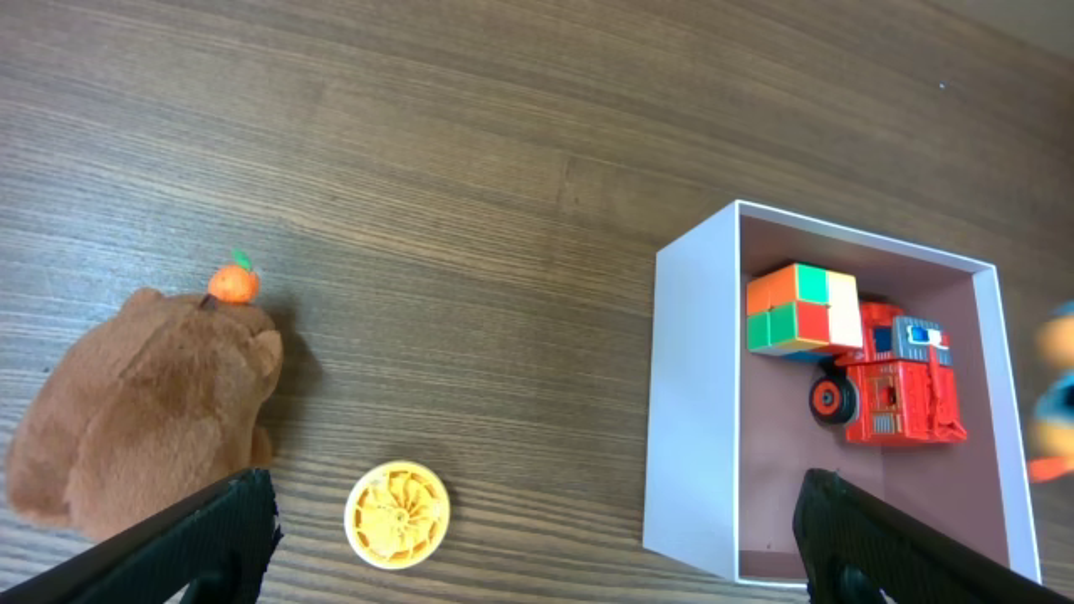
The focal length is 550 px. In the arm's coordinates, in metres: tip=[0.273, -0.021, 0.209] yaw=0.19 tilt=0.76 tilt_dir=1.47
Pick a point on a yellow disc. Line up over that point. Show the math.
Yellow disc: pixel (396, 512)
Where the gripper would land: (428, 465)
Gap right in the image: about -0.017 m
Gap up in the image: about -0.022 m
Image right, in the arm's axes = (cos(yaw), sin(yaw)) = (cos(0.19), sin(0.19)) = (0.982, 0.189)
Image up, in the arm's axes = (-sin(yaw), cos(yaw)) = (-0.189, 0.982)
Move = gap right * image right + gap up * image up = -0.017 * (0.982, 0.189) + (-0.022) * (-0.189, 0.982) = (-0.013, -0.025) m
New position = tip + move = (0.273, -0.021) + (-0.013, -0.025) = (0.260, -0.046) m
Distance to move = sqrt((-0.013)^2 + (-0.025)^2) = 0.028 m
Lined up before the move (within 0.02 m)? 0.028 >= 0.02, so no
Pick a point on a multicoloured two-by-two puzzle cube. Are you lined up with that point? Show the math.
Multicoloured two-by-two puzzle cube: pixel (802, 312)
Where the gripper would land: (428, 465)
Gap right in the image: about 0.217 m
Gap up in the image: about 0.093 m
Image right, in the arm's axes = (cos(yaw), sin(yaw)) = (cos(0.19), sin(0.19)) = (0.982, 0.189)
Image up, in the arm's axes = (-sin(yaw), cos(yaw)) = (-0.189, 0.982)
Move = gap right * image right + gap up * image up = 0.217 * (0.982, 0.189) + 0.093 * (-0.189, 0.982) = (0.196, 0.132) m
New position = tip + move = (0.273, -0.021) + (0.196, 0.132) = (0.469, 0.111) m
Distance to move = sqrt(0.196^2 + 0.132^2) = 0.236 m
Lined up (within 0.02 m)? 0.236 >= 0.02, so no
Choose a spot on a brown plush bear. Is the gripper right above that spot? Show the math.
Brown plush bear: pixel (136, 433)
Where the gripper would land: (428, 465)
Gap right in the image: about -0.115 m
Gap up in the image: about 0.012 m
Image right, in the arm's axes = (cos(yaw), sin(yaw)) = (cos(0.19), sin(0.19)) = (0.982, 0.189)
Image up, in the arm's axes = (-sin(yaw), cos(yaw)) = (-0.189, 0.982)
Move = gap right * image right + gap up * image up = -0.115 * (0.982, 0.189) + 0.012 * (-0.189, 0.982) = (-0.115, -0.010) m
New position = tip + move = (0.273, -0.021) + (-0.115, -0.010) = (0.158, -0.031) m
Distance to move = sqrt((-0.115)^2 + (-0.010)^2) = 0.115 m
Lined up (within 0.02 m)? 0.115 >= 0.02, so no
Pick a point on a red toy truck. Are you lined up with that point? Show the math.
Red toy truck: pixel (885, 393)
Where the gripper would land: (428, 465)
Gap right in the image: about 0.271 m
Gap up in the image: about 0.046 m
Image right, in the arm's axes = (cos(yaw), sin(yaw)) = (cos(0.19), sin(0.19)) = (0.982, 0.189)
Image up, in the arm's axes = (-sin(yaw), cos(yaw)) = (-0.189, 0.982)
Move = gap right * image right + gap up * image up = 0.271 * (0.982, 0.189) + 0.046 * (-0.189, 0.982) = (0.257, 0.096) m
New position = tip + move = (0.273, -0.021) + (0.257, 0.096) = (0.530, 0.075) m
Distance to move = sqrt(0.257^2 + 0.096^2) = 0.274 m
Lined up (within 0.02 m)? 0.274 >= 0.02, so no
